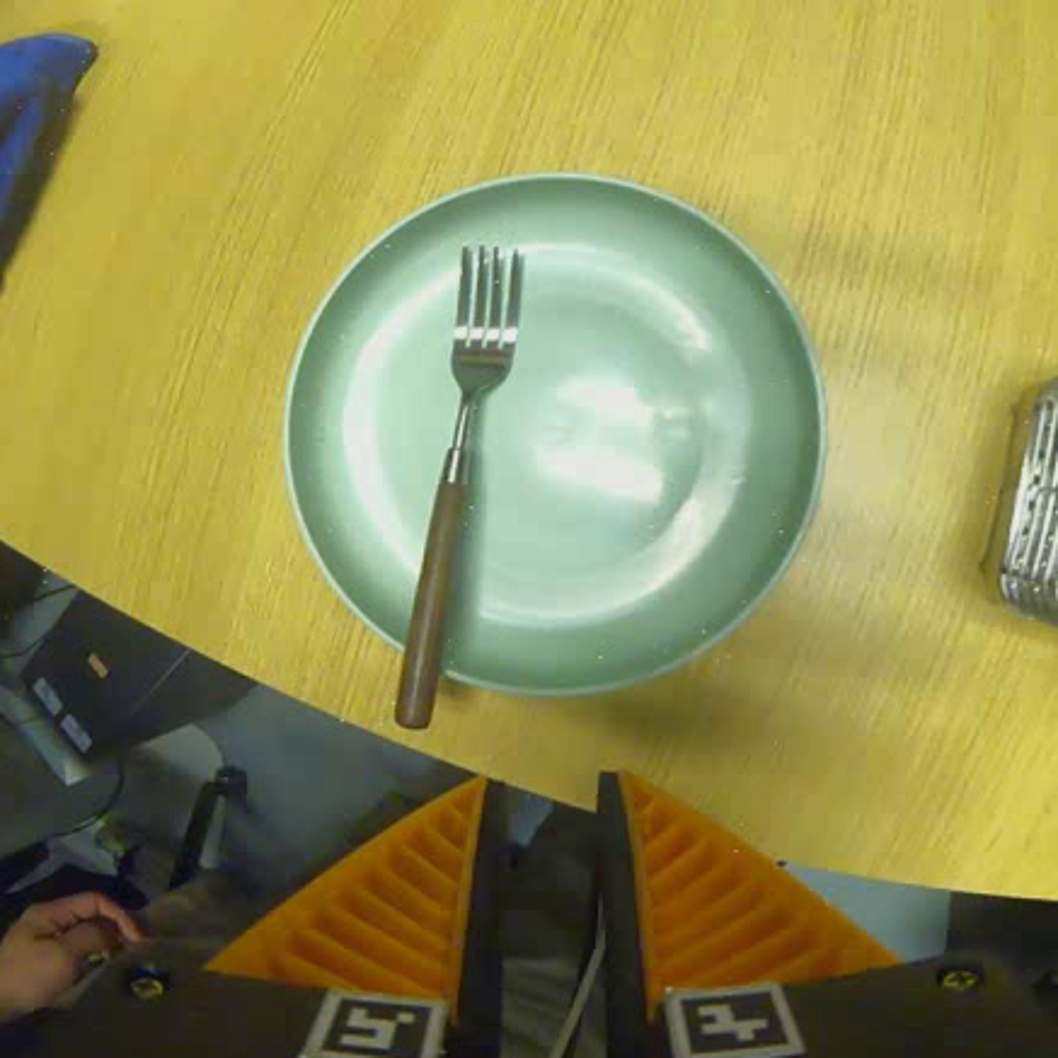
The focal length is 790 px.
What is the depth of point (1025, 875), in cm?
26.5
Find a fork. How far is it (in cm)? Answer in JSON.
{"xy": [490, 267], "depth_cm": 32.1}
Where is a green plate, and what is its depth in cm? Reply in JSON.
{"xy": [642, 473], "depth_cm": 31.1}
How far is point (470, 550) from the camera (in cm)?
32.5
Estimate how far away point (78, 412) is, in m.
0.385
